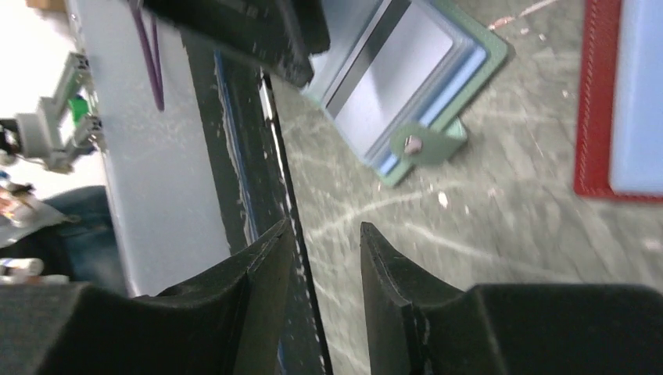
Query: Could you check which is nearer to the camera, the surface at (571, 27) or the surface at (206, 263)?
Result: surface at (571, 27)
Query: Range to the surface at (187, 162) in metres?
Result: 0.418
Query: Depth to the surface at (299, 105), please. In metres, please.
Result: 0.276
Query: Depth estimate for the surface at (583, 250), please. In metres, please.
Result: 0.160
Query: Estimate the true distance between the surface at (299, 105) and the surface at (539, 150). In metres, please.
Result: 0.177
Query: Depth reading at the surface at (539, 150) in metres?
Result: 0.167
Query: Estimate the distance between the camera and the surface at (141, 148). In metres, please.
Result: 0.518
